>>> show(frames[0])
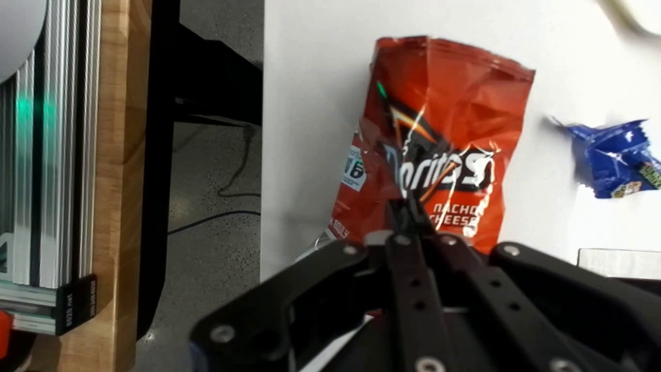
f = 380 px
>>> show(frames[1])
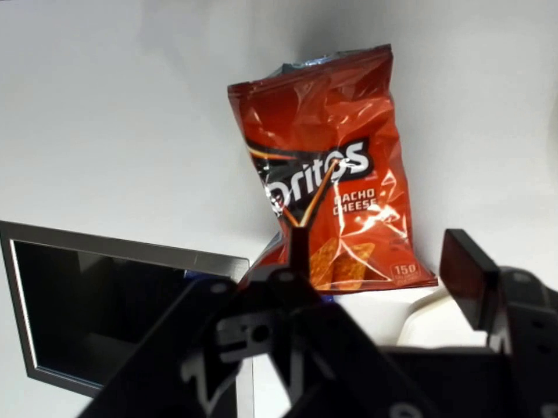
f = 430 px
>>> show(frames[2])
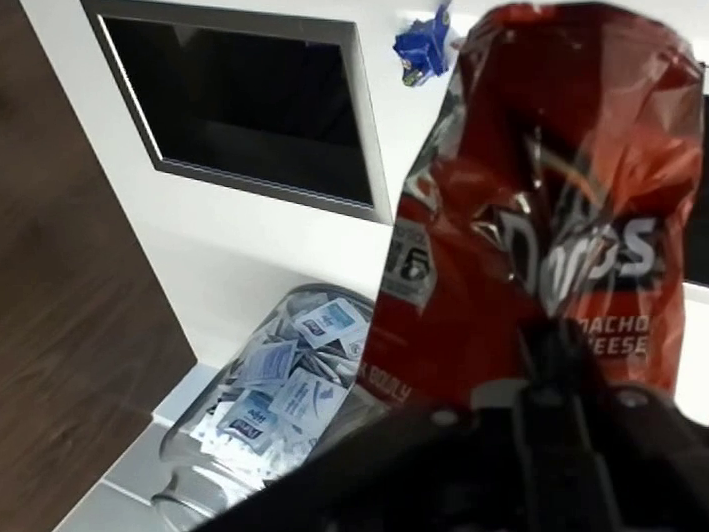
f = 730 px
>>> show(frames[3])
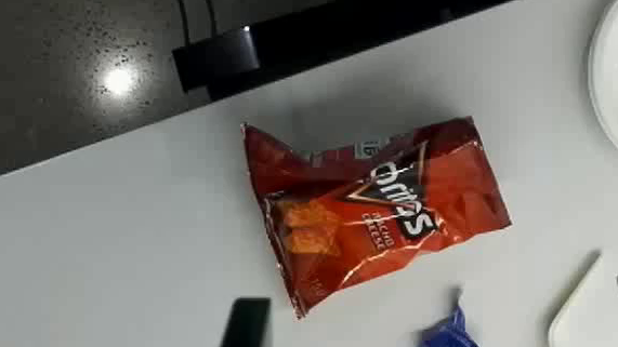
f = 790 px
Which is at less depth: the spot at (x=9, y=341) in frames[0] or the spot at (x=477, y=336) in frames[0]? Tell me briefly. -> The nearer one is the spot at (x=477, y=336) in frames[0].
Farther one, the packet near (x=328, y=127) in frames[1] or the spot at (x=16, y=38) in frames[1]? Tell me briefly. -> The spot at (x=16, y=38) in frames[1] is the farther one.
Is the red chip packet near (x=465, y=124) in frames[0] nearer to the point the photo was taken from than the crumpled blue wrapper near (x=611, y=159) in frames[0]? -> yes
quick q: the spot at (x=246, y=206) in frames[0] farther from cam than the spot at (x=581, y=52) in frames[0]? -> yes
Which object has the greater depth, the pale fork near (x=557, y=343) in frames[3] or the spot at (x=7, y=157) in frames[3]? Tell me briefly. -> The spot at (x=7, y=157) in frames[3] is further.
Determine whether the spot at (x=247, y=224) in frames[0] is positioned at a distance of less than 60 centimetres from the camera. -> no
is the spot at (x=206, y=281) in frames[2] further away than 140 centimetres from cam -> no
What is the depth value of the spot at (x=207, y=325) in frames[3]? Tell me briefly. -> It's roughly 55.0 centimetres from the lens.
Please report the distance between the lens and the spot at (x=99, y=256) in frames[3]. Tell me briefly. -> That's 55.5 centimetres.
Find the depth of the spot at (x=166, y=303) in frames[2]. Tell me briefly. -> 100.6 centimetres.
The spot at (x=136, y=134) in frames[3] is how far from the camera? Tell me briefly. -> That's 55.7 centimetres.
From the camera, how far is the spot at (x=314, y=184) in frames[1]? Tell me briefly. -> 20.7 centimetres.
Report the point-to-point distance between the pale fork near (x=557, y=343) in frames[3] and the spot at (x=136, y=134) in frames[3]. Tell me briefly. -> About 32.6 centimetres apart.
